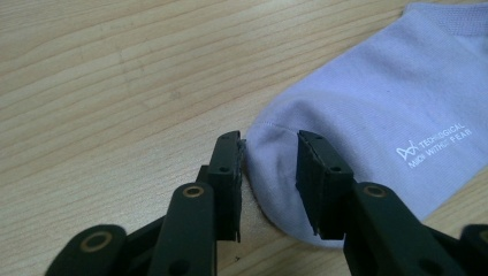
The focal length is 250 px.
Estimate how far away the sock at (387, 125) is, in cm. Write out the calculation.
True span ≈ 8.2 cm
Edge pixels: (340, 56), (441, 203)
Span in the image = √((441 - 340)² + (203 - 56)²) = 178 px
Distance = focal length × true span / span in the image = 250 × 8.2 / 178 = 11.5 cm
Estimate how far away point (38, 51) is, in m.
0.132
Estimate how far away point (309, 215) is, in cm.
8.1
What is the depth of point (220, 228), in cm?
7.5
